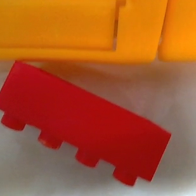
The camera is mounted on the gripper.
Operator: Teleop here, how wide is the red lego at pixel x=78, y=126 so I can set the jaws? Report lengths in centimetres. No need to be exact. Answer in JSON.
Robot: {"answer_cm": 2}
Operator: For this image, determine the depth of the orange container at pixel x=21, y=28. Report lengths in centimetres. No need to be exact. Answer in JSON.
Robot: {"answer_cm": 9}
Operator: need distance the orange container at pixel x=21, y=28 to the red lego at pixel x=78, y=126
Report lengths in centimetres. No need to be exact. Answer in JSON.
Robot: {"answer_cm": 4}
